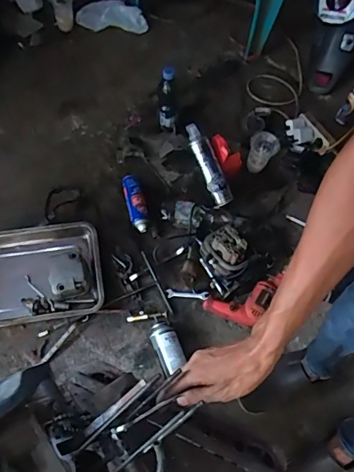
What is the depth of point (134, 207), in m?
1.264
